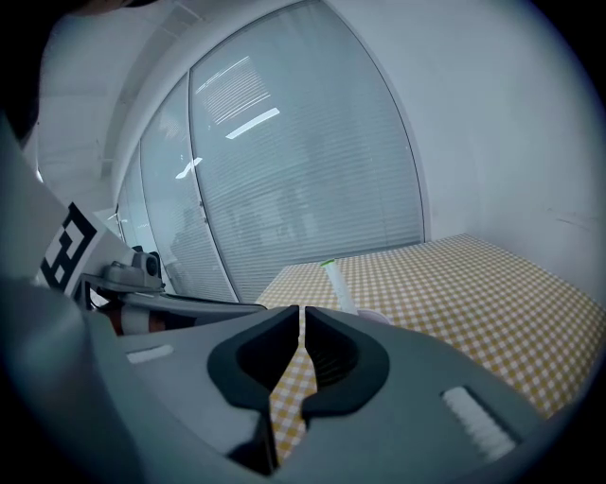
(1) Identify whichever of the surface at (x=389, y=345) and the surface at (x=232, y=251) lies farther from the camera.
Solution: The surface at (x=232, y=251).
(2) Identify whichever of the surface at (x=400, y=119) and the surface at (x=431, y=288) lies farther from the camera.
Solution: The surface at (x=400, y=119).
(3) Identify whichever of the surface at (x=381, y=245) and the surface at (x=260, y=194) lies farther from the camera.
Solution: The surface at (x=260, y=194).
